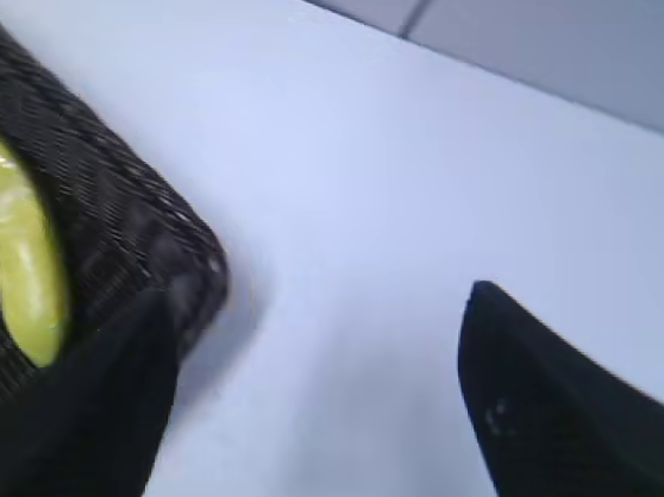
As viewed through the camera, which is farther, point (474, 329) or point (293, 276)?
point (293, 276)

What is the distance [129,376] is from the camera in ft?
0.316

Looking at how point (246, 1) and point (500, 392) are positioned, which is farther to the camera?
point (246, 1)

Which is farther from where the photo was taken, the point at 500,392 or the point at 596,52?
the point at 596,52

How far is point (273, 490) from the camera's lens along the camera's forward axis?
0.369m

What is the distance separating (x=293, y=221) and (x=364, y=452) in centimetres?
15.3

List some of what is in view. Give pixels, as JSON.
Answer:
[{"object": "basket", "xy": [125, 211]}]

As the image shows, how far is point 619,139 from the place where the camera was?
1.369ft

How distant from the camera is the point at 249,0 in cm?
39.4

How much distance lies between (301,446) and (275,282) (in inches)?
4.04

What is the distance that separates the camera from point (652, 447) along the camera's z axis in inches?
2.68

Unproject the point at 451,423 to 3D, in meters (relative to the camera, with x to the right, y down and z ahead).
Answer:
(0.077, 0.113, 0.386)

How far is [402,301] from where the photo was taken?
387 mm

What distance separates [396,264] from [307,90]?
0.433 ft

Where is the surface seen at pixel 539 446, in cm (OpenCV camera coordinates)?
(3.1, 2.9, 8.9)

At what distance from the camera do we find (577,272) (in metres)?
0.404

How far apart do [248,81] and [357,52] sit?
7.9 centimetres

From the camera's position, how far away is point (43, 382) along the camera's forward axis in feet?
0.280
